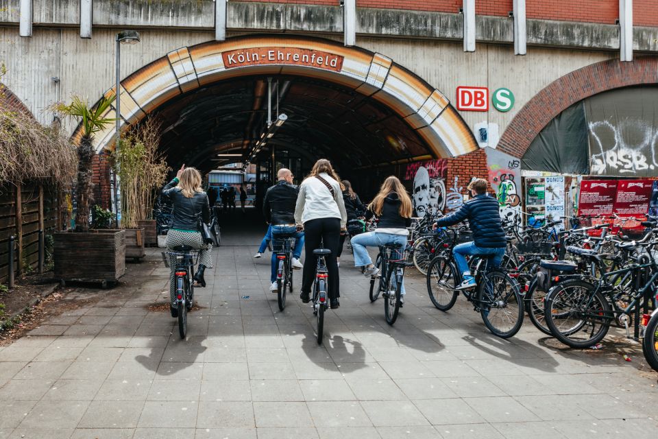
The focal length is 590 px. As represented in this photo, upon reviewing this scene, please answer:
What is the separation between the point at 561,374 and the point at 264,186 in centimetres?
2850

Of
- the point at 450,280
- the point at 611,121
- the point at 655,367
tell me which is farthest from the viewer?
the point at 611,121

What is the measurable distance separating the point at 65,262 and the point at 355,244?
4283 mm

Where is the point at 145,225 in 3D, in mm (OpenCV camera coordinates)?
(-4406, 140, 14148)

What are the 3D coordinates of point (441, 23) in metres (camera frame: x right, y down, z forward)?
(2.61, -4.57, 13.73)

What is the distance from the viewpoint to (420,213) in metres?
15.5

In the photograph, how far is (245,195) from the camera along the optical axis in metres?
38.1

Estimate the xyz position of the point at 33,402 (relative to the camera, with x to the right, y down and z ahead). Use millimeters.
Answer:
(-2115, 1311, 4211)

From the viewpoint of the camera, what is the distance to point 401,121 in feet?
50.3

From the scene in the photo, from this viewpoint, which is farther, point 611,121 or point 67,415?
point 611,121

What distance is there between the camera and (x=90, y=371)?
4938 millimetres

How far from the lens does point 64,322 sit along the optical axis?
659cm

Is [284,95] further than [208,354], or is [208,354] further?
[284,95]

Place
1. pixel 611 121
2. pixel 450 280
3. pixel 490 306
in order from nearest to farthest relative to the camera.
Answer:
pixel 490 306 < pixel 450 280 < pixel 611 121

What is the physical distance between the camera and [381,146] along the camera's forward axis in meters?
18.8

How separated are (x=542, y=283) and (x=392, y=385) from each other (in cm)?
227

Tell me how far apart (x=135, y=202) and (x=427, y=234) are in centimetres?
659

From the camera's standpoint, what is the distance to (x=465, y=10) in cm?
1374

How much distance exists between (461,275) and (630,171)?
10.2 metres

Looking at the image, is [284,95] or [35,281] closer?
[35,281]

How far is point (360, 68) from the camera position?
13.6 metres

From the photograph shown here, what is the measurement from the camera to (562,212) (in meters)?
14.9

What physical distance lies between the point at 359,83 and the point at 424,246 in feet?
15.6
